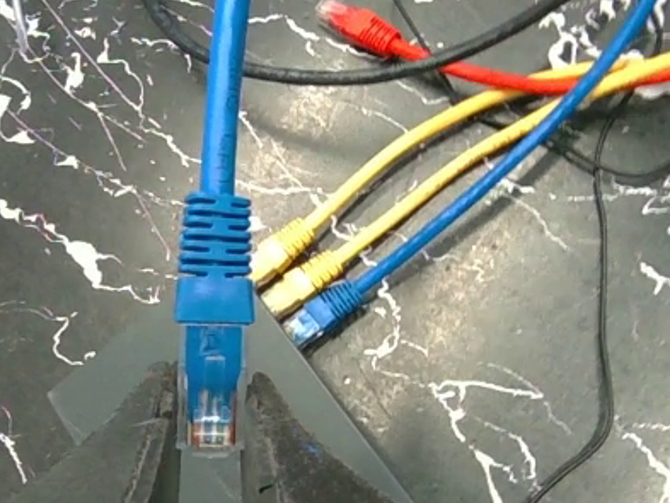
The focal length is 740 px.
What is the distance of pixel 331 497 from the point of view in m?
0.082

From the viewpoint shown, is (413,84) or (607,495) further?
(413,84)

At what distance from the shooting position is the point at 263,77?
12.21 inches

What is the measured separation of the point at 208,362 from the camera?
0.390 feet

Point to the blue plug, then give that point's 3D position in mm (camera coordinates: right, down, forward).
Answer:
(212, 372), at (-20, 20, 119)

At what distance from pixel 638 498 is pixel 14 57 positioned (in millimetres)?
358

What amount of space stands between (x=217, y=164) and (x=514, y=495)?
0.695 ft

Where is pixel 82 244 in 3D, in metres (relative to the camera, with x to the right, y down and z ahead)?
(-0.122, -0.003, 0.345)

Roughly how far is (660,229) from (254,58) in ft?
0.623

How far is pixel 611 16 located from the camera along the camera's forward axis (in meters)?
0.332

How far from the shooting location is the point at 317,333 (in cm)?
30.0

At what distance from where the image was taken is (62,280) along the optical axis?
0.341m

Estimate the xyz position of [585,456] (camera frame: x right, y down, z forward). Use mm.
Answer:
(91, 76, 285)

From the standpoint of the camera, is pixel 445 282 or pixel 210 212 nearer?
pixel 210 212

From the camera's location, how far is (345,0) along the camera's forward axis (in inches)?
14.04

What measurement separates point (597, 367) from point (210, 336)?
0.700 ft

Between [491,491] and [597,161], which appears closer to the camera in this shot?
[491,491]

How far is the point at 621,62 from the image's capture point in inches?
12.16
